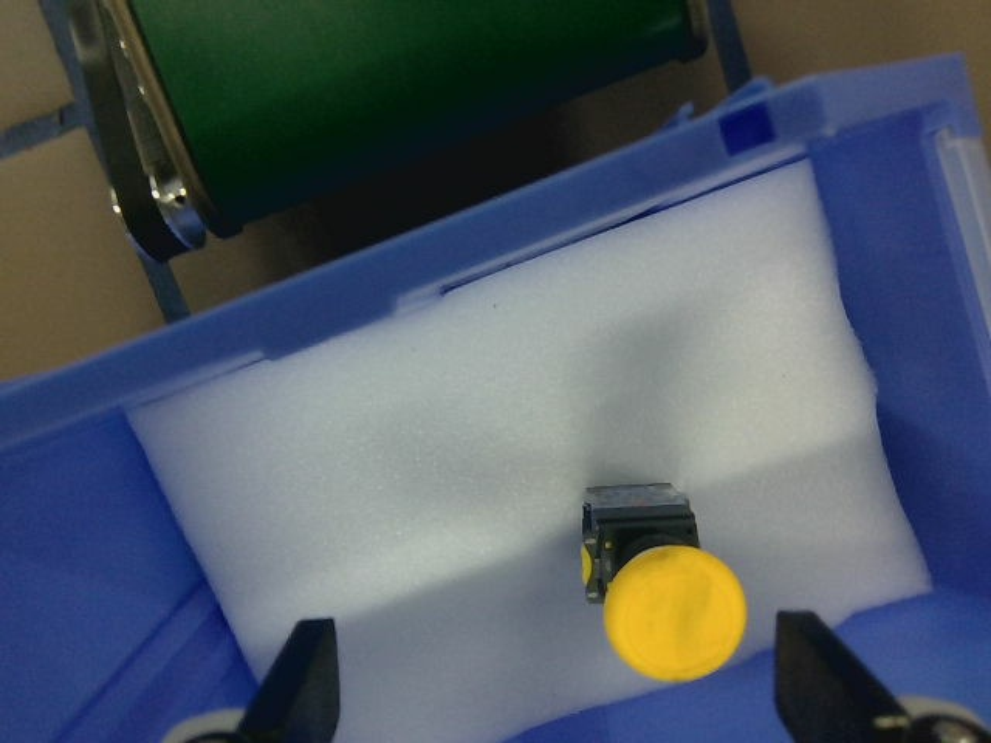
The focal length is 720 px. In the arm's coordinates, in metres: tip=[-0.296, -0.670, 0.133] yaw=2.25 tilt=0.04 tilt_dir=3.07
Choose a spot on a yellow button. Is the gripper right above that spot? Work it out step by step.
Yellow button: at (675, 604)
Where the gripper would land: (524, 502)
Offset right in the picture ≈ 0.036 m
Offset up in the picture ≈ -0.008 m
Picture right, in the arm's axes = (cos(yaw), sin(yaw)) = (cos(2.25), sin(2.25)) = (-0.628, 0.778)
Picture up, in the arm's axes = (-sin(yaw), cos(yaw)) = (-0.778, -0.628)
Move = offset right × picture right + offset up × picture up = 0.036 × (-0.628, 0.778) + (-0.008) × (-0.778, -0.628) = (-0.016, 0.033) m
New position = tip + move = (-0.296, -0.670) + (-0.016, 0.033) = (-0.312, -0.637) m
Length of the move = √((-0.016)² + 0.033²) = 0.037 m
Lined up (within 0.02 m)? 0.037 ≥ 0.02, so no
